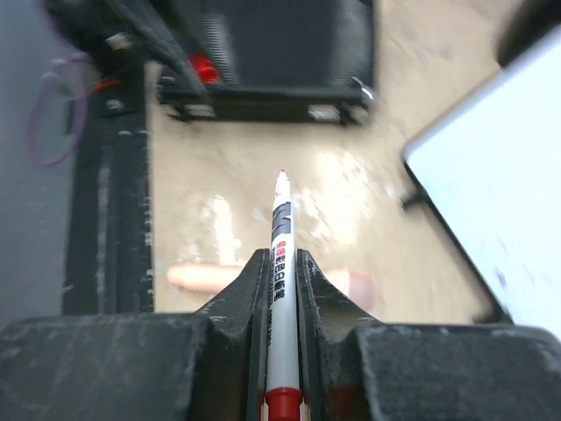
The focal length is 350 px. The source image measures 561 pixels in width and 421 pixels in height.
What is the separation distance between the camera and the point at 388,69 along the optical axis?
0.51 m

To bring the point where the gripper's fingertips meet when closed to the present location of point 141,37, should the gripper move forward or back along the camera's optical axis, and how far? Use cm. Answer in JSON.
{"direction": "forward", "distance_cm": 10.1}

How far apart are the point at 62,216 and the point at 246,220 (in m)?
0.25

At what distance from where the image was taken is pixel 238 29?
481 millimetres

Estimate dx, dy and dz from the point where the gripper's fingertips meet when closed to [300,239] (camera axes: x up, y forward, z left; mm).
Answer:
(-10, 273, -17)

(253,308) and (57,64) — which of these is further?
(57,64)

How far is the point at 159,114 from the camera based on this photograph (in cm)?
51.4

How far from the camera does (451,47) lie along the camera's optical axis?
1.675ft

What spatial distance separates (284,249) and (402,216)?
12.61 inches

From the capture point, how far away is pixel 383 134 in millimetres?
466

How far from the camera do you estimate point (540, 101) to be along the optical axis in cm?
33.6

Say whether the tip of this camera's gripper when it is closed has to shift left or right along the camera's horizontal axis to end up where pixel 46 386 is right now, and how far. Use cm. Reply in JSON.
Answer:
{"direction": "left", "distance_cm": 2.0}

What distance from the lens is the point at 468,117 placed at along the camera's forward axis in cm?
37.8

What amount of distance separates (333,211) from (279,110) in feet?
0.50

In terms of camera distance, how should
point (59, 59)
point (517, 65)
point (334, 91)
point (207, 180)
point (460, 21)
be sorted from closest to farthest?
1. point (517, 65)
2. point (334, 91)
3. point (207, 180)
4. point (460, 21)
5. point (59, 59)

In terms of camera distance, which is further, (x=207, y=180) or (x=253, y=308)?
(x=207, y=180)

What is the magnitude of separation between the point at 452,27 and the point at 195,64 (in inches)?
18.01

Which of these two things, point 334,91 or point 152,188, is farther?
point 152,188

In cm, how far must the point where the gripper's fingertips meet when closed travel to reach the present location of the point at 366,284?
22.7

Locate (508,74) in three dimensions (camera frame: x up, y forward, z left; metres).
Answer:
(0.148, 0.355, -0.231)

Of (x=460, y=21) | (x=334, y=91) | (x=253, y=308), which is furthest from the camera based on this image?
(x=460, y=21)

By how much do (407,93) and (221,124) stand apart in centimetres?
26.9

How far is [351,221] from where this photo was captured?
425mm

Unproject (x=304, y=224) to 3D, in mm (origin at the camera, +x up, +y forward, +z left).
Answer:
(-11, 429, -21)

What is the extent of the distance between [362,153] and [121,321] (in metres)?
0.45

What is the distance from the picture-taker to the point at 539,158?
33.4 cm

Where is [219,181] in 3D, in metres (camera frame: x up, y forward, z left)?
(0.047, 0.463, 0.091)
